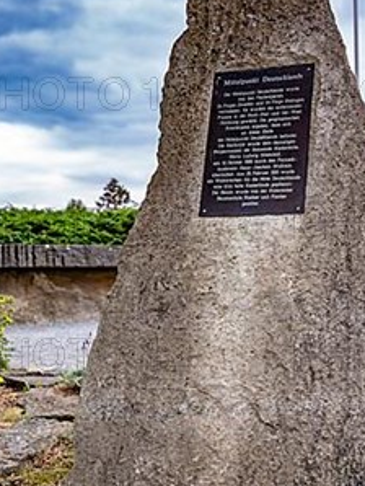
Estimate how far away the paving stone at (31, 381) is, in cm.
571.5
